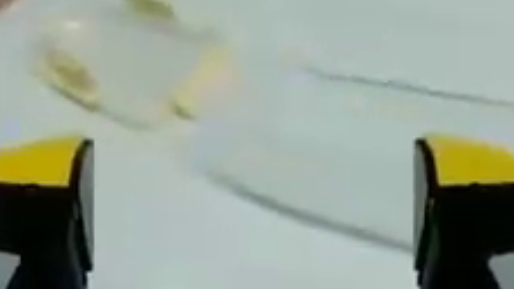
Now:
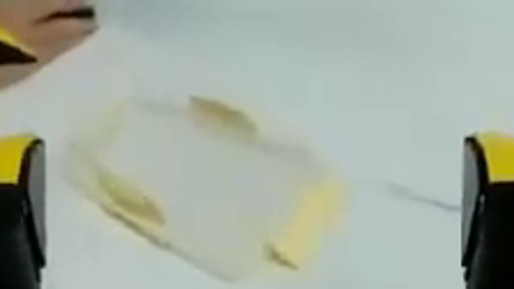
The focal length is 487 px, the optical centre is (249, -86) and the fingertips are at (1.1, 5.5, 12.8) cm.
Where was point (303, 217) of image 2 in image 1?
[200, 78]
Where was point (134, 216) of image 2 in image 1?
[72, 90]
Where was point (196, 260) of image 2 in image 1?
[119, 118]
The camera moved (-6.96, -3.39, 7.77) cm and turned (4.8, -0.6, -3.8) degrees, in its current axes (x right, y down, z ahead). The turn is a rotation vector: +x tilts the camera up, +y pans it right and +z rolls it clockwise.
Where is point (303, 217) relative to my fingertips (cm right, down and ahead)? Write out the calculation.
In image 1: (200, 78)
Lens distortion: too large to triangulate
Depth by eye ≈ 25.0 cm
Right of the camera ≈ 3.3 cm
Down from the camera ≈ 18.1 cm
Offset = (right, down, depth) - fingertips = (3.3, 18.1, 25.0) - (1.1, 5.5, 12.8) = (2.2, 12.6, 12.2) cm
Would closing now pinch that exact spot? no
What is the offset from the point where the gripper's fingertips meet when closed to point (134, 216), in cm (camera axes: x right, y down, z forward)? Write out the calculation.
In image 1: (72, 90)
Lens distortion: too large to triangulate
Depth by eye ≈ 25.5 cm
Right of the camera ≈ -7.2 cm
Down from the camera ≈ 18.8 cm
Offset = (right, down, depth) - fingertips = (-7.2, 18.8, 25.5) - (1.1, 5.5, 12.8) = (-8.3, 13.3, 12.7) cm
Would closing now pinch that exact spot? no
